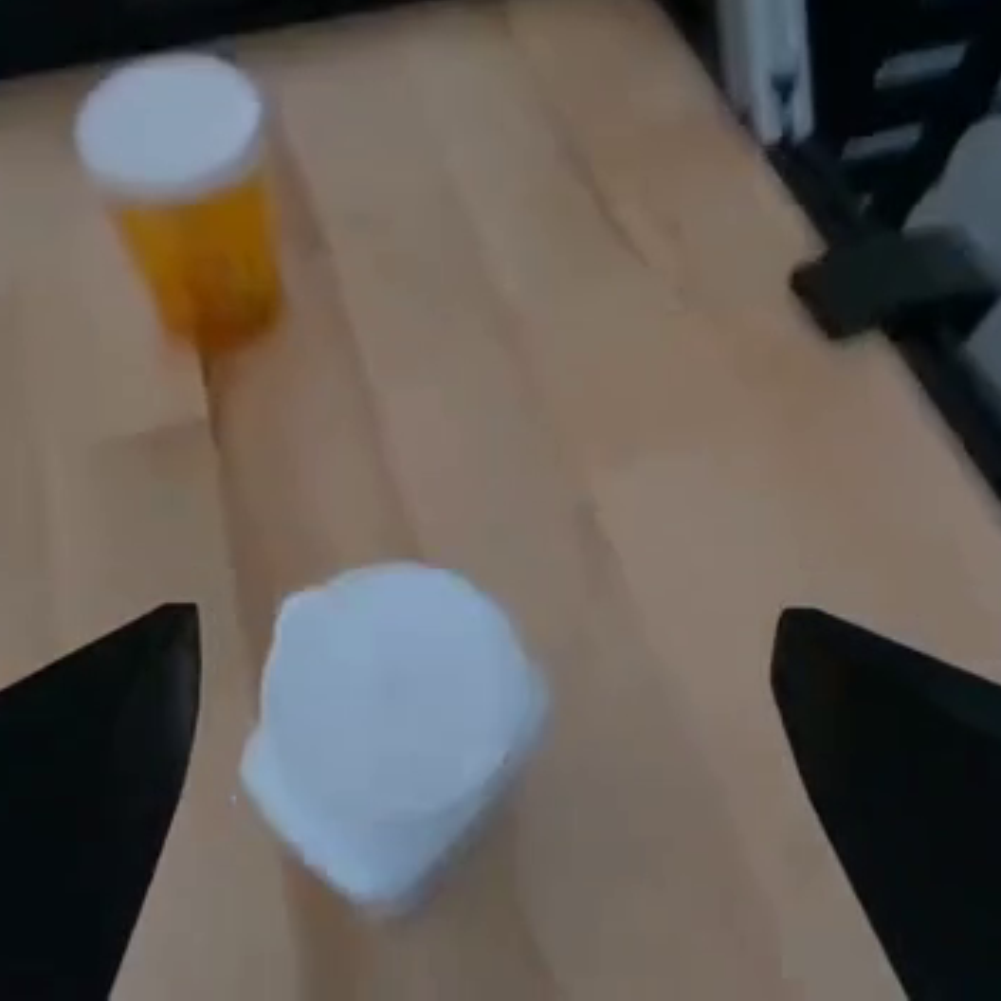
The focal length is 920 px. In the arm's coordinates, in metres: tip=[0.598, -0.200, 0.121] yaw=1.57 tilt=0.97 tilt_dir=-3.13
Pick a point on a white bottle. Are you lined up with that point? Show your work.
White bottle: at (402, 689)
Spot straight below the gripper: (501, 729)
Offset right in the picture ≈ -0.014 m
Offset up in the picture ≈ 0.006 m
Picture right, in the arm's axes = (cos(yaw), sin(yaw)) = (cos(1.57), sin(1.57)) = (0.001, 1.000)
Picture up, in the arm's axes = (-sin(yaw), cos(yaw)) = (-1.000, 0.001)
Move = offset right × picture right + offset up × picture up = -0.014 × (0.001, 1.000) + 0.006 × (-1.000, 0.001) = (-0.006, -0.014) m
Target = tip + move = (0.598, -0.200) + (-0.006, -0.014) = (0.592, -0.214) m
Length of the move = √((-0.006)² + (-0.014)²) = 0.015 m
Lined up (within 0.02 m)? 0.015 < 0.02, so yes
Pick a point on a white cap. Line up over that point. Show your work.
White cap: at (174, 109)
Spot straight below the gripper: (501, 729)
Offset right in the picture ≈ -0.070 m
Offset up in the picture ≈ 0.156 m
Picture right, in the arm's axes = (cos(yaw), sin(yaw)) = (cos(1.57), sin(1.57)) = (0.001, 1.000)
Picture up, in the arm's axes = (-sin(yaw), cos(yaw)) = (-1.000, 0.001)
Move = offset right × picture right + offset up × picture up = -0.070 × (0.001, 1.000) + 0.156 × (-1.000, 0.001) = (-0.156, -0.070) m
Target = tip + move = (0.598, -0.200) + (-0.156, -0.070) = (0.442, -0.270) m
Length of the move = √((-0.156)² + (-0.070)²) = 0.171 m
Lined up before the move (within 0.02 m)? 0.171 ≥ 0.02, so no
